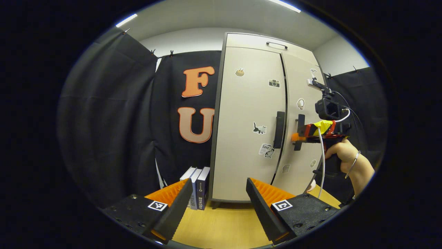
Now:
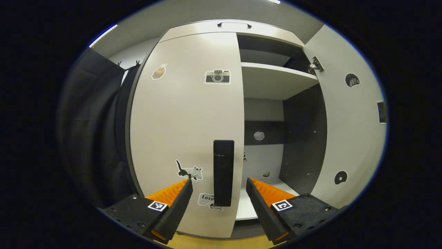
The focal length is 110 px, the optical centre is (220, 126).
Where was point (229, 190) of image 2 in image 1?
[281, 135]
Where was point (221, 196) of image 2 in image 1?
[277, 138]
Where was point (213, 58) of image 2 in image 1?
[271, 72]
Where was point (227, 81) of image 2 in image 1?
[278, 86]
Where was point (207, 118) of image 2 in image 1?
[270, 102]
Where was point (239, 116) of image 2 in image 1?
[283, 103]
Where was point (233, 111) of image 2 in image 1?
[280, 100]
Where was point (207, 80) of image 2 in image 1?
[269, 84]
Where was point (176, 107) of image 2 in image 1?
[255, 95]
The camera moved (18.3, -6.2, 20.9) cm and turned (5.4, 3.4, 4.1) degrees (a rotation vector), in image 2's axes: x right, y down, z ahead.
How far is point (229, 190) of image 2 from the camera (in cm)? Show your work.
In image 1: (281, 135)
Lens distortion: too large to triangulate
Depth ≈ 14.8 cm
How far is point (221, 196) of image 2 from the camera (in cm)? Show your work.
In image 1: (277, 138)
Lens distortion: too large to triangulate
Depth ≈ 14.8 cm
